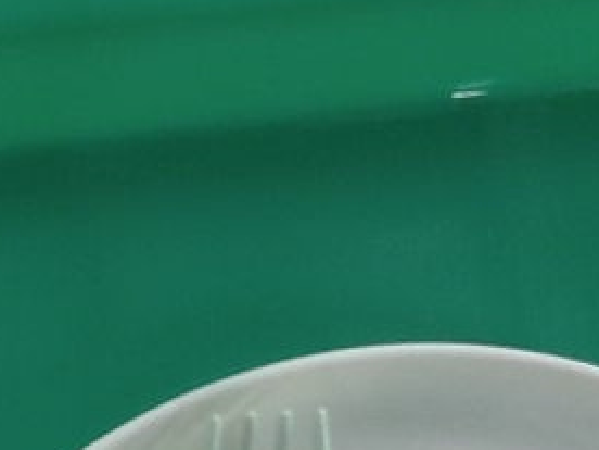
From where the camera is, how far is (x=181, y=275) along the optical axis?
168 mm

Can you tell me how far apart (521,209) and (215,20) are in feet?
0.214

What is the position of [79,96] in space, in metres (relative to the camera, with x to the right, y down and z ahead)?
(-0.034, -0.020, 0.156)

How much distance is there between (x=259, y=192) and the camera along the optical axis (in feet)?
0.562

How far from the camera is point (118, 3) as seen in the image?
0.458 ft

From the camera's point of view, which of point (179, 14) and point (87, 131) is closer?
point (179, 14)

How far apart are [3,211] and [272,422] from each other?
0.057 m

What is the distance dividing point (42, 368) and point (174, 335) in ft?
0.074

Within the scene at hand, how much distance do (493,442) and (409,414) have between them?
0.015 metres

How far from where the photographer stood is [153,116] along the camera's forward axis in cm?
16.5

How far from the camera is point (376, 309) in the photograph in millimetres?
172

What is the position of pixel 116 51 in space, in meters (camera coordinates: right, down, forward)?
(-0.027, -0.025, 0.147)

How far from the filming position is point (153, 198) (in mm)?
168

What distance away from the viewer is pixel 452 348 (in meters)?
0.153

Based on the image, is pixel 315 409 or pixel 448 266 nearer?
pixel 315 409

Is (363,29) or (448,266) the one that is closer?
(363,29)

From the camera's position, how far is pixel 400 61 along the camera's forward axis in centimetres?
16.4

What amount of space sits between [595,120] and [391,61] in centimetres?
4.1

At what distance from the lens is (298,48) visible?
0.511ft

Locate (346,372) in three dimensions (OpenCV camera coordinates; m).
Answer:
(0.007, 0.022, 0.152)
